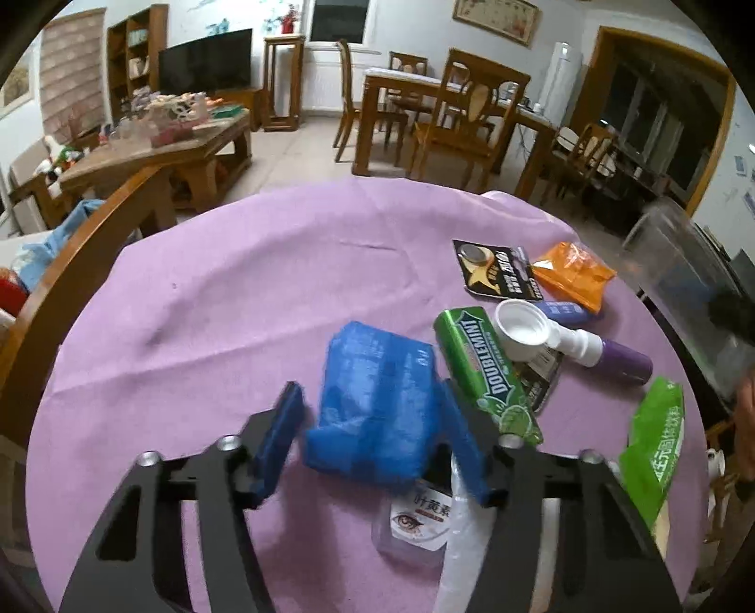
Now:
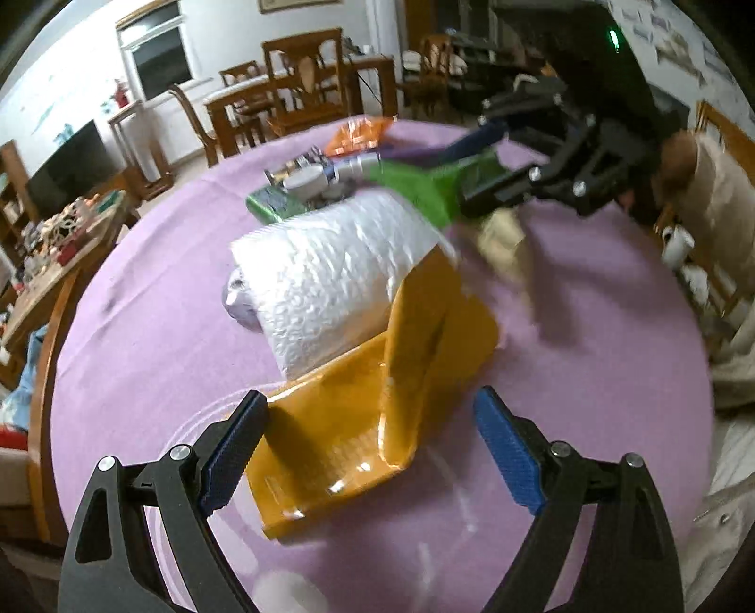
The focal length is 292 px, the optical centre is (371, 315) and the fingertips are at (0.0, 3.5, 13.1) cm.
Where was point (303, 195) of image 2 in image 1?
[513, 354]
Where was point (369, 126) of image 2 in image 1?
[592, 271]
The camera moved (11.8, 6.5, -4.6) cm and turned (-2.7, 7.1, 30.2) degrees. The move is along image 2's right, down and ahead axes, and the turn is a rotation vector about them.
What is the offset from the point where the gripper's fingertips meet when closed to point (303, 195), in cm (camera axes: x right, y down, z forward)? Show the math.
In image 1: (513, 354)
Lens distortion: too large to triangulate
Estimated depth ≈ 20.0 cm
Right of the camera ≈ -5.0 cm
Down from the camera ≈ -9.0 cm
From the fingertips = (right, down, depth) - fingertips = (-5.0, -9.0, 20.0) - (0.0, 3.5, 13.1) = (-5.0, -12.5, 6.9) cm
Is that point where the fingertips would close? no
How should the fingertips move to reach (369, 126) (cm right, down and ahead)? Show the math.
In image 1: (592, 271)
Lens distortion: too large to triangulate
Estimated depth ≈ 25.9 cm
Right of the camera ≈ -0.2 cm
Down from the camera ≈ -19.8 cm
From the fingertips = (right, down, depth) - fingertips = (-0.2, -19.8, 25.9) - (0.0, 3.5, 13.1) = (-0.2, -23.3, 12.8) cm
Is that point where the fingertips would close? no
